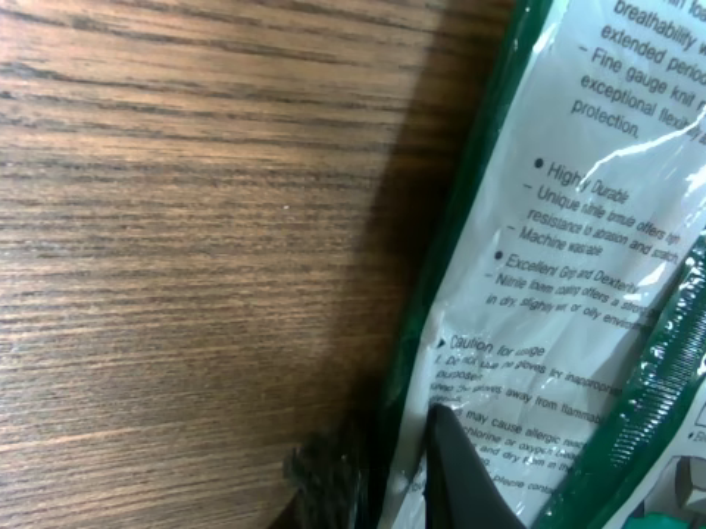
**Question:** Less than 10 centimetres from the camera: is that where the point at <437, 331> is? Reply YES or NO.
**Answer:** YES

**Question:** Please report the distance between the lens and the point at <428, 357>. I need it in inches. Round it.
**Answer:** The depth is 3 inches.

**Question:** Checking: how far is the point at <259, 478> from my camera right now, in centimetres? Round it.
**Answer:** About 10 centimetres.

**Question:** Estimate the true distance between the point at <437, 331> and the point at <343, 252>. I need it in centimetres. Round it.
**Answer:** Estimated: 2 centimetres.

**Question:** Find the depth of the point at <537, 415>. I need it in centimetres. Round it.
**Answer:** I'd say 10 centimetres.

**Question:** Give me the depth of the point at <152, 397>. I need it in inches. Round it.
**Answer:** I'd say 3 inches.

